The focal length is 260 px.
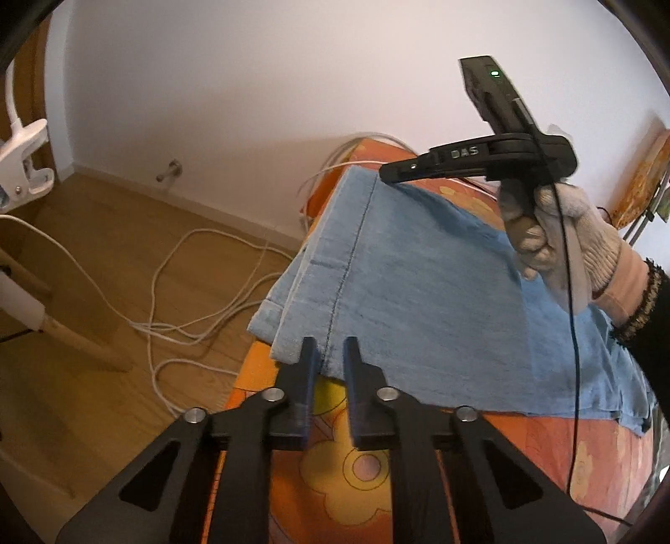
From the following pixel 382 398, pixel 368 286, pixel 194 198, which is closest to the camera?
pixel 382 398

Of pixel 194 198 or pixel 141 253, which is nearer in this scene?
pixel 141 253

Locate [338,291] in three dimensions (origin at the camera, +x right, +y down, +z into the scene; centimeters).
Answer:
(0.5, 1.0, 15.9)

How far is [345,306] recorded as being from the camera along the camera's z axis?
6.07 inches

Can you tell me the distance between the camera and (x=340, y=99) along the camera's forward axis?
0.389 meters

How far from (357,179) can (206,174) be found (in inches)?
20.04

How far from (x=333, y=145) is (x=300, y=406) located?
19.18 inches

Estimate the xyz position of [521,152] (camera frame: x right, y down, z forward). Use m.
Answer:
(0.130, -0.085, 0.124)

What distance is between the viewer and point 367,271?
0.174 m

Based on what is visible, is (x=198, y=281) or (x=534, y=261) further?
(x=198, y=281)

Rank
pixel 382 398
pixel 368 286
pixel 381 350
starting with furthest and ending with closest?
pixel 368 286, pixel 381 350, pixel 382 398

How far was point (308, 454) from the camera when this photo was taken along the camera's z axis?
0.349 feet

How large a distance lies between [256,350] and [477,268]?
0.656 feet

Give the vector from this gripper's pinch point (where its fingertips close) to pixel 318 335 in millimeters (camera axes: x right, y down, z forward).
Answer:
(-7, -2, 9)

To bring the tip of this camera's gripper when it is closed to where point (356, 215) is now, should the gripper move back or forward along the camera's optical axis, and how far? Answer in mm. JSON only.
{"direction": "forward", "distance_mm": 73}

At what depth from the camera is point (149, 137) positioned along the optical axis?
501mm

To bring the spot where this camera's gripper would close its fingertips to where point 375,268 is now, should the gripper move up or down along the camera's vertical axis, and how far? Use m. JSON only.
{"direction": "up", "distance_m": 0.040}

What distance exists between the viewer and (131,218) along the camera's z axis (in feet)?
1.899

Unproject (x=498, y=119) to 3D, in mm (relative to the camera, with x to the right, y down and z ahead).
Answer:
(124, -116, 134)

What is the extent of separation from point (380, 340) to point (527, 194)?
16.5 cm

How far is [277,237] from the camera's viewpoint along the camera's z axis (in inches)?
25.92

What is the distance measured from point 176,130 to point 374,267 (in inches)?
24.87

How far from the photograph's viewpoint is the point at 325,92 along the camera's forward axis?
383 mm

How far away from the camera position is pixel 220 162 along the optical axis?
536 millimetres

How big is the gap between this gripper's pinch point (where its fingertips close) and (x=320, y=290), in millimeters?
38

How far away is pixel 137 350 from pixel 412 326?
512mm
